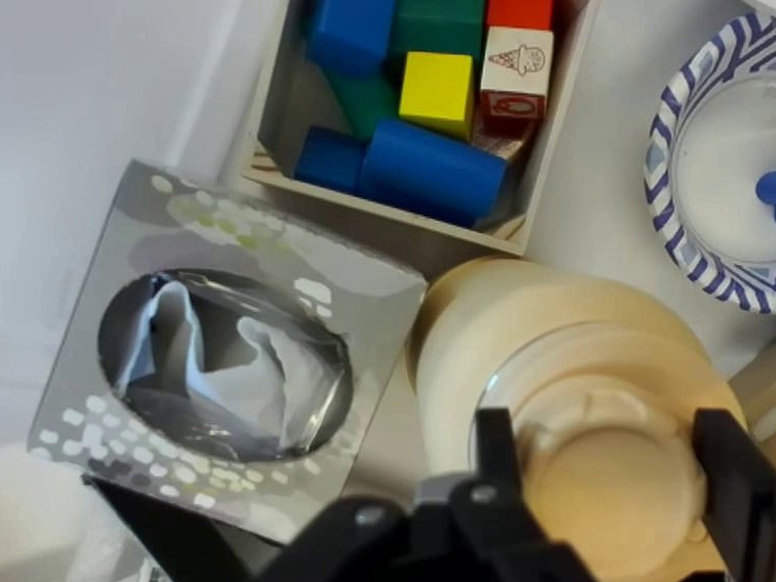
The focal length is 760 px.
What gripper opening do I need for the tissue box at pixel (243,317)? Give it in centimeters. The tissue box at pixel (243,317): about 11.3 cm.
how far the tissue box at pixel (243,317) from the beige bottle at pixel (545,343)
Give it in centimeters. Roughly 12.3 cm in a straight line.
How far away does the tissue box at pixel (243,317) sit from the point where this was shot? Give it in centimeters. The camera is 26.2 cm from the tissue box at pixel (243,317).
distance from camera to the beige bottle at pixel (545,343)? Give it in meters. That's 0.185 m.
